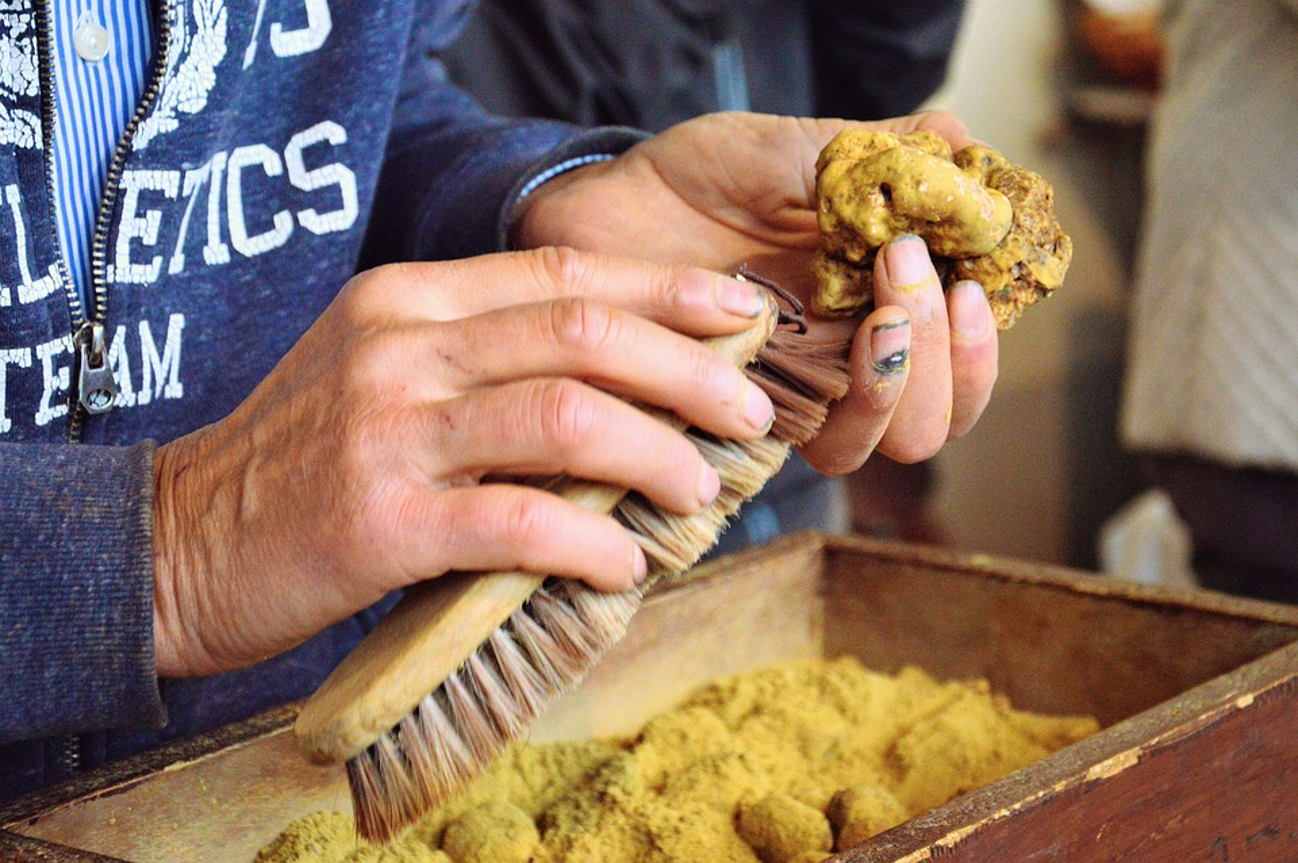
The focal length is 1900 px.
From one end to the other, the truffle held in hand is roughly 76 millimeters.
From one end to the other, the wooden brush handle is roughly 162 millimeters.
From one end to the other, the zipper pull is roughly 28 millimeters.
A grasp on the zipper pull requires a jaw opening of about 11 millimeters.
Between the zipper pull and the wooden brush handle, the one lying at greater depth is the zipper pull.
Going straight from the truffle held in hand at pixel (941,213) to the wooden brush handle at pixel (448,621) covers 182 millimeters.
